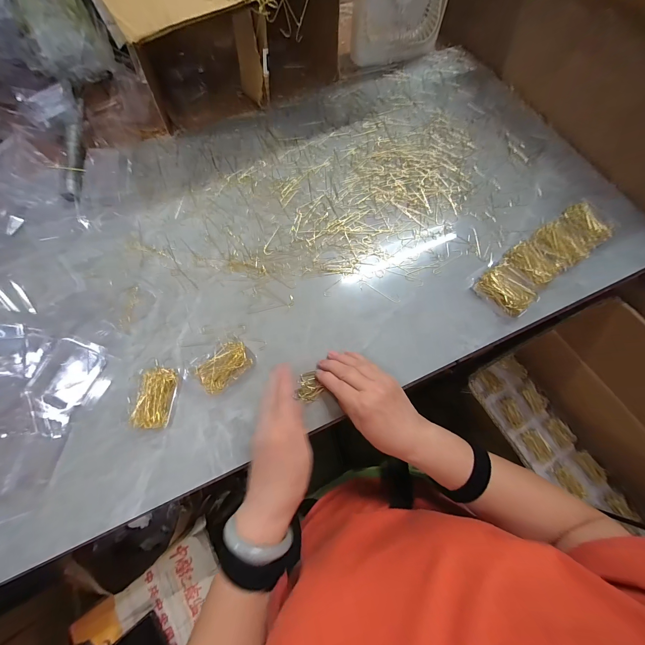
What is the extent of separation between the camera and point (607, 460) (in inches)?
25.14

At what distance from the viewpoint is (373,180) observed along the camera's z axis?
0.49 meters

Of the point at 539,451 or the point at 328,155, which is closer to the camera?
the point at 328,155

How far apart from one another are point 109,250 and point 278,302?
284 millimetres

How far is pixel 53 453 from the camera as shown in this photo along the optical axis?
0.34 m

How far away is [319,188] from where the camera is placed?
48.4cm

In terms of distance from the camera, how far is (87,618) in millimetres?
504

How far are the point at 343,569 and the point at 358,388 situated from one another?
0.16 metres

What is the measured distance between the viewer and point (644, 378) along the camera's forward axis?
1.666 feet

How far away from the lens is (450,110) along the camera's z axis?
55.5cm

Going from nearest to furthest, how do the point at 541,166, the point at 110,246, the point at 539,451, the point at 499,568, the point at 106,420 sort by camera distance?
the point at 499,568
the point at 106,420
the point at 110,246
the point at 541,166
the point at 539,451

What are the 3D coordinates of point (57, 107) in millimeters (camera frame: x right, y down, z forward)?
(-496, -402, 518)

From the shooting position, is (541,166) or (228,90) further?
(228,90)

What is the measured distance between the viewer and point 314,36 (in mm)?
556

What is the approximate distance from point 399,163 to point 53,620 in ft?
3.45

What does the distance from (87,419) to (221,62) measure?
72.7 cm

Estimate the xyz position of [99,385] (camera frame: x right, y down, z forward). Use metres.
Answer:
(-0.296, 0.084, 0.369)

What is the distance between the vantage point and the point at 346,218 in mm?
458

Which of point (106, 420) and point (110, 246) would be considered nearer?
point (106, 420)

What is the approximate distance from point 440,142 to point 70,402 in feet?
2.37

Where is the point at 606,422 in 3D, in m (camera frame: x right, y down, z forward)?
(0.632, 0.224, 0.618)

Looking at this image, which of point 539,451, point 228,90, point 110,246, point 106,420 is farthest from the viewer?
point 539,451

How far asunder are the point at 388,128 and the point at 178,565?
36.50 inches
